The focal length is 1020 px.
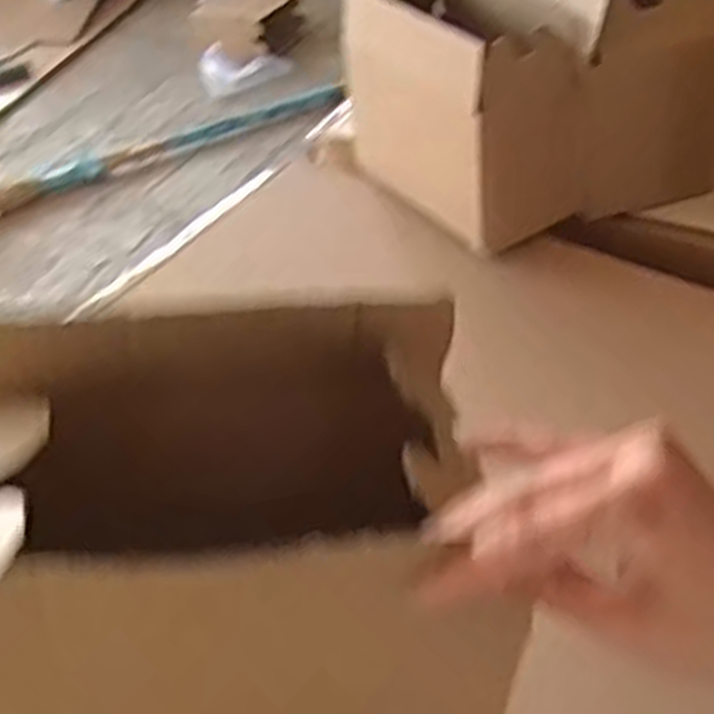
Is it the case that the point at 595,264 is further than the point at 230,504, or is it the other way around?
the point at 595,264

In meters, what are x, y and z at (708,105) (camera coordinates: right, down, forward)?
(0.307, -0.220, 0.853)

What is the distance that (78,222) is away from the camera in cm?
240.0

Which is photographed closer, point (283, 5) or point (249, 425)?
point (249, 425)

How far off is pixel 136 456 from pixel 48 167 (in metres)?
2.235

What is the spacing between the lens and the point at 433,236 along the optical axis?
2.885 feet

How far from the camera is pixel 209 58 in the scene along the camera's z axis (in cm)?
278.3

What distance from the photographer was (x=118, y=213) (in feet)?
7.927

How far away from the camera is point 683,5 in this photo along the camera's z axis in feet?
2.644

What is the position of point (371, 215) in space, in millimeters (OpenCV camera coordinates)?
(14, -127, 906)

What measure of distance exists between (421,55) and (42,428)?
52.2 cm

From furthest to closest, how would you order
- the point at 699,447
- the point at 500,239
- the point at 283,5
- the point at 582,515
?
1. the point at 283,5
2. the point at 500,239
3. the point at 699,447
4. the point at 582,515

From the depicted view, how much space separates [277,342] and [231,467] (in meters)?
0.059

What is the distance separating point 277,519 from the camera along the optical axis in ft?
1.496

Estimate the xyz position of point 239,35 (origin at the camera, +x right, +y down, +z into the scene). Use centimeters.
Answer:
(-32.0, -87.8, 275.9)

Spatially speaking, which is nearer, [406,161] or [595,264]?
[595,264]

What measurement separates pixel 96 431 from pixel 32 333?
1.89 inches

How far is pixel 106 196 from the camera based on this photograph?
96.47 inches

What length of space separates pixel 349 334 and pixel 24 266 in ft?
6.711

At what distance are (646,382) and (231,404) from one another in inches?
17.71

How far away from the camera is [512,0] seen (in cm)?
86.8

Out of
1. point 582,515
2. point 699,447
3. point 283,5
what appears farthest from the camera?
point 283,5

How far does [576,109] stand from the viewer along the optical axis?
80.5 cm
